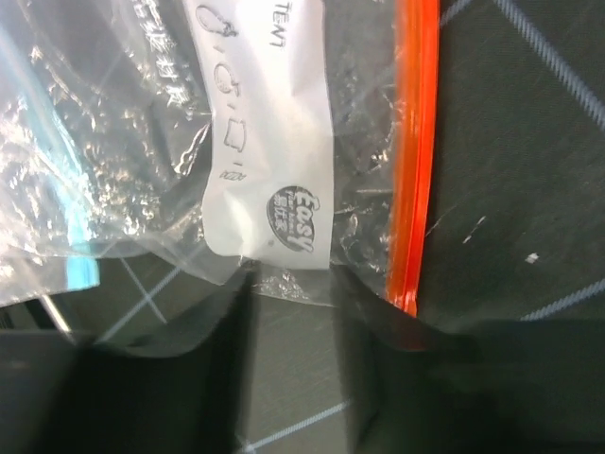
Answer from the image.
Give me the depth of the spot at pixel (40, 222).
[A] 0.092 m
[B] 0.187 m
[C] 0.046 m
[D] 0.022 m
[B]
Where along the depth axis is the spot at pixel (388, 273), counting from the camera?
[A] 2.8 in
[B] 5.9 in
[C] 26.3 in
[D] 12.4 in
[B]
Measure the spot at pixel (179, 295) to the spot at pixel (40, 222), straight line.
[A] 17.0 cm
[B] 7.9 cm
[B]
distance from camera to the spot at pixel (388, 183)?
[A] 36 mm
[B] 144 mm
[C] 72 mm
[B]
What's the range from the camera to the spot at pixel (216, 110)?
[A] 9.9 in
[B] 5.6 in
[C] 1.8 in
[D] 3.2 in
[B]
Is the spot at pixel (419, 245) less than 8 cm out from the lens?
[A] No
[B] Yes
[A]
